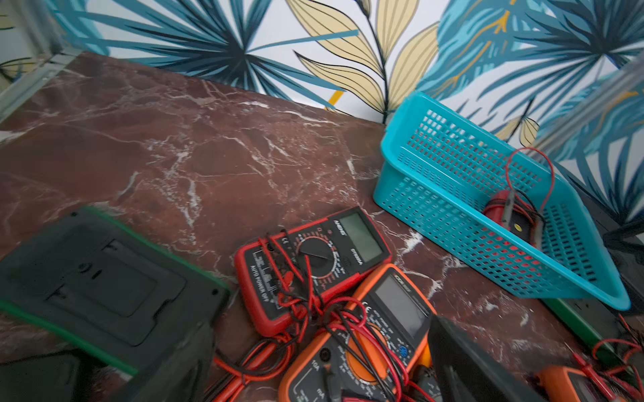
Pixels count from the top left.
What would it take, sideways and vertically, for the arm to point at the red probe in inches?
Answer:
12.7 right and 8.2 down
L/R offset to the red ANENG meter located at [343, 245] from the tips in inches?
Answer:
1.1 right
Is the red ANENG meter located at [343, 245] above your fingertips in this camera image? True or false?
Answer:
true
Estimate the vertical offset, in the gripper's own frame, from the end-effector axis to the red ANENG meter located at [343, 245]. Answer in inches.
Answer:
3.3 down
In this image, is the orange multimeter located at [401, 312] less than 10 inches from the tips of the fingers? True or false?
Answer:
true
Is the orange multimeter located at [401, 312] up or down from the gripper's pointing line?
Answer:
down
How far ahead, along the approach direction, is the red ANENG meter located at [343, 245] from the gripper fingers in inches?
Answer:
6.4
